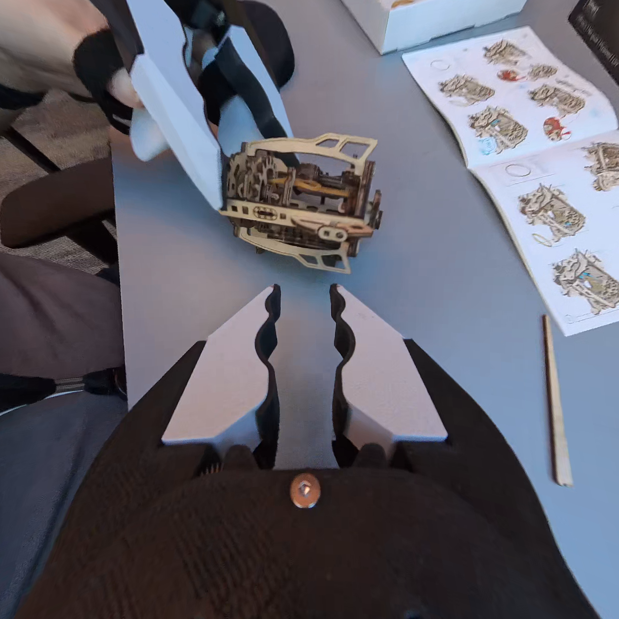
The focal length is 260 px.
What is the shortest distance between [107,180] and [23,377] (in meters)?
0.32

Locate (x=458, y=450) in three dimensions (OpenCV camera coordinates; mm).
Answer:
(35, 33, 60)

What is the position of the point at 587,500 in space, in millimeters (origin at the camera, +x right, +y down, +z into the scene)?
(163, 112, 152)

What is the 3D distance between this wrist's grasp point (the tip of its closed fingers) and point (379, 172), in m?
0.14

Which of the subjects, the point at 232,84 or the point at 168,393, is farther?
the point at 232,84

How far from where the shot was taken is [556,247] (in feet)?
0.64

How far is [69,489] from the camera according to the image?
6.61 inches

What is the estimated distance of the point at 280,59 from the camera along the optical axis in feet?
0.81

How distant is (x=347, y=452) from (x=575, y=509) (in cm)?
13.4

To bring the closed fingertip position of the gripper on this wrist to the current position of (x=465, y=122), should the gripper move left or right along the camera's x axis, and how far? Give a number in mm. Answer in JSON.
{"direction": "right", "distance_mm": 139}

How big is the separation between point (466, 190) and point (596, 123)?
0.14m

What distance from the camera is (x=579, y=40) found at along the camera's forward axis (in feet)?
0.87

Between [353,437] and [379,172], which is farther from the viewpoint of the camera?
[379,172]

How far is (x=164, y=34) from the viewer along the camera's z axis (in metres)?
0.12

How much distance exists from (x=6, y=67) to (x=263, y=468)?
287mm

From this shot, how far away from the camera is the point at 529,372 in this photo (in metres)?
0.17

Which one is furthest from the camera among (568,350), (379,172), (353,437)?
(379,172)

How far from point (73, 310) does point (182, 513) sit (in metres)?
0.23

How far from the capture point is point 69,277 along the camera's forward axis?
22.2 cm

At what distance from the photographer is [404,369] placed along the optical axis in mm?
82

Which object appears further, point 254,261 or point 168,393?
point 254,261

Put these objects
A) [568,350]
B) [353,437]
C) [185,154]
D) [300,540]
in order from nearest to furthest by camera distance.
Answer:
1. [300,540]
2. [353,437]
3. [185,154]
4. [568,350]

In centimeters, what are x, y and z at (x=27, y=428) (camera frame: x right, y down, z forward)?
(-17.1, 7.2, 15.7)

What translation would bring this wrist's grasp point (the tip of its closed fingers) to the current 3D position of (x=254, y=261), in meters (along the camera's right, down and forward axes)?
(-0.042, -0.024, 0.051)

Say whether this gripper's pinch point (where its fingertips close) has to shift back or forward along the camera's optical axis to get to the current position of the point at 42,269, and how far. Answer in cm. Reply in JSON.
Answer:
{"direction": "forward", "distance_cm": 6.1}

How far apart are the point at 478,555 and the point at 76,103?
2062 mm

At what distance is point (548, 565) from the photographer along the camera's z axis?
4.4 cm
